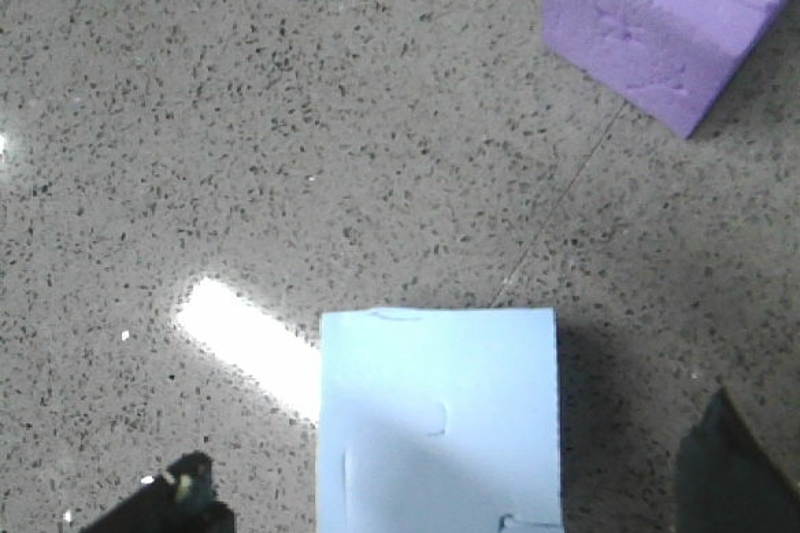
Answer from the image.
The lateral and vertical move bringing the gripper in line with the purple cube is 6.0 cm to the right and 7.2 cm up.
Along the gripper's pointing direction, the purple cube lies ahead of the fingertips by 10.2 cm.
